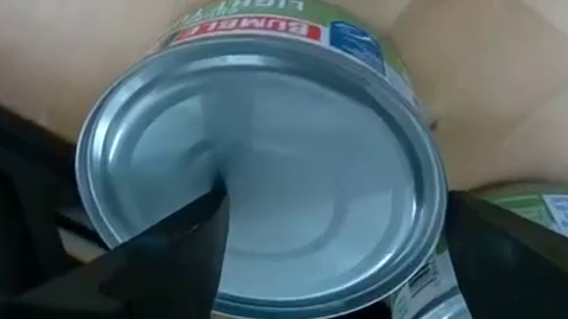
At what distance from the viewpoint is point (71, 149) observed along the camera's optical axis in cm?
14.5

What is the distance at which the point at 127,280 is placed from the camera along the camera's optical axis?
6.3 cm

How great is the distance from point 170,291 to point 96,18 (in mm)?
85

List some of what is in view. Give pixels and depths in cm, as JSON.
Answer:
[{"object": "grey-silver-topped tin", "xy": [265, 188], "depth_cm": 10.5}]

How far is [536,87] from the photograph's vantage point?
121 millimetres

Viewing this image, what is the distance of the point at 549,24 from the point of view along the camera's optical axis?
0.11 metres

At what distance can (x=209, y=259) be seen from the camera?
87mm

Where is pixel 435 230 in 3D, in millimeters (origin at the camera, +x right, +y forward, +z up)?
(32, 96, -15)

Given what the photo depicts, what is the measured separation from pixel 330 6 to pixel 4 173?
10.5 centimetres

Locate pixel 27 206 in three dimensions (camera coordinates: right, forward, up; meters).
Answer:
(-0.074, 0.129, -0.013)

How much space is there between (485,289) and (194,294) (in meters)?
0.05

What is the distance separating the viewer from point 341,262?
0.380ft

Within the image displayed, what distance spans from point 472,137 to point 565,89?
2.7 cm

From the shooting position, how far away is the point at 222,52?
0.288 ft

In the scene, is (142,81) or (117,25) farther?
(117,25)

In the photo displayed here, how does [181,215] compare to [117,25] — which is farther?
[117,25]

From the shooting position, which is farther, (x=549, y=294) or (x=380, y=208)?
(x=380, y=208)

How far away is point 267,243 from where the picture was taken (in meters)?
0.11
